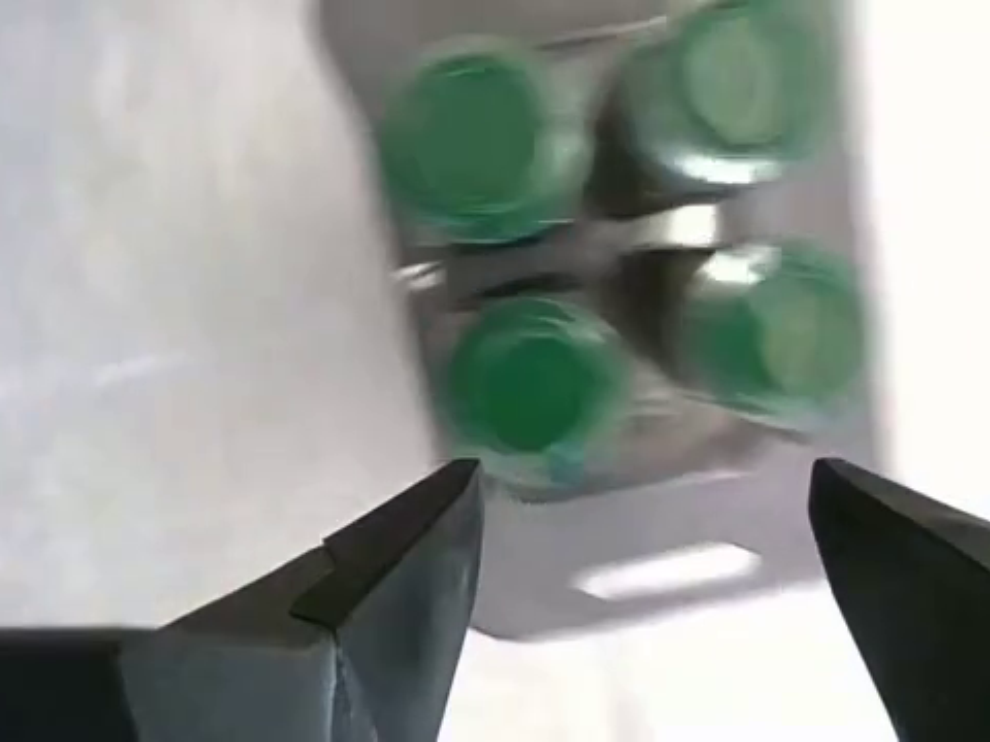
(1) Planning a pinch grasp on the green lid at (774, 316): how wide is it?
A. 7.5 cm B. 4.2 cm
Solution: B
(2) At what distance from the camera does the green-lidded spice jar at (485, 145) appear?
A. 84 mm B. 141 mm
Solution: B
